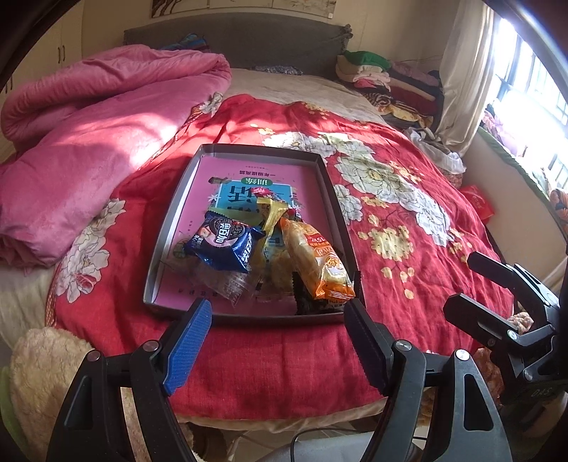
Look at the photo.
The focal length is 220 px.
**Question:** Determine whether pixel x=382, y=347 or pixel x=353, y=136 is closer to the camera. Answer in JSON.
**Answer:** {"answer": "pixel x=382, y=347"}

**Question:** Where along the depth axis is pixel x=227, y=368, counting from the camera? [cm] Answer in JSON.
**Answer:** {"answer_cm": 18.4}

**Question:** Which sits in front relative to the camera, pixel x=447, y=152 or pixel x=270, y=128? Answer in JSON.
**Answer:** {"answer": "pixel x=270, y=128"}

